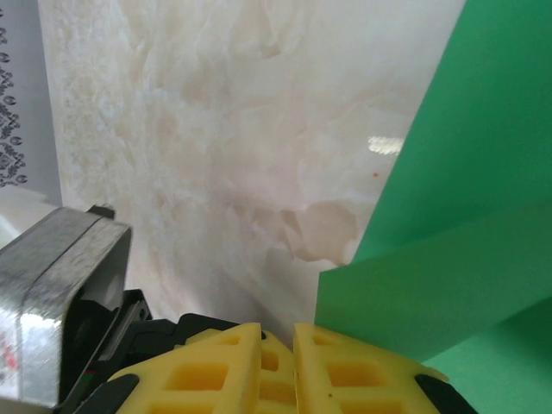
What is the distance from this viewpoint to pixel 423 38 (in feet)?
0.311

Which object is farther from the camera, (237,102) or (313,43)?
(237,102)

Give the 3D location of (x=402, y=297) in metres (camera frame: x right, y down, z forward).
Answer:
(0.027, 0.018, 0.072)

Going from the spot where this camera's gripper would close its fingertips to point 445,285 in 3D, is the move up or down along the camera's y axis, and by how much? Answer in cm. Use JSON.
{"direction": "up", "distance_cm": 2.0}

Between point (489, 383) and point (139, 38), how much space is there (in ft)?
0.863

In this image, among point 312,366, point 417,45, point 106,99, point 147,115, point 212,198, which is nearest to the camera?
point 312,366

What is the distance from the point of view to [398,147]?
0.105 metres

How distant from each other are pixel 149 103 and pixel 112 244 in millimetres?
165

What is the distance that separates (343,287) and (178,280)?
181 millimetres

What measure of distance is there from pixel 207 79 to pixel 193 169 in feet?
0.169

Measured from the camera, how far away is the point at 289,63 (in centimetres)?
13.3

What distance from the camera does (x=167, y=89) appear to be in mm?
210

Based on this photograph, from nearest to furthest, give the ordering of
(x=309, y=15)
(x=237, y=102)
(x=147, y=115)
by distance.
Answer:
(x=309, y=15), (x=237, y=102), (x=147, y=115)

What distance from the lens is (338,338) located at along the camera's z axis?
79 millimetres

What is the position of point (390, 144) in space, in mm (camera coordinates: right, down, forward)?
(36, -21, 107)

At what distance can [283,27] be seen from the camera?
0.132m

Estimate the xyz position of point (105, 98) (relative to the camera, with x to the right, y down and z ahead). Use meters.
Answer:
(-0.151, -0.099, 0.297)

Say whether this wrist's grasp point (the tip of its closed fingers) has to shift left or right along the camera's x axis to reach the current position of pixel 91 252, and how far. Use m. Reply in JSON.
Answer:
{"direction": "left", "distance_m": 0.050}

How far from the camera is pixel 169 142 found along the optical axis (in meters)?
0.218

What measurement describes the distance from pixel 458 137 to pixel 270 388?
4.38 inches

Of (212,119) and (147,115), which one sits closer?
(212,119)

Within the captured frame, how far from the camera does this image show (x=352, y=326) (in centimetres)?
7.8

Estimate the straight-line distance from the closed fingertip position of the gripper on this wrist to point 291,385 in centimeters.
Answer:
5.6

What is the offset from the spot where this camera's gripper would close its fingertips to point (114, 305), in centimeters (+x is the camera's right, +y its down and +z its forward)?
(-5.5, -0.3, 2.0)

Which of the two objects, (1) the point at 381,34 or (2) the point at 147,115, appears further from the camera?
(2) the point at 147,115

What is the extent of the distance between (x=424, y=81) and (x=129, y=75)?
22.6 cm

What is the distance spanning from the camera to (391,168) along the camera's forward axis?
0.354 feet
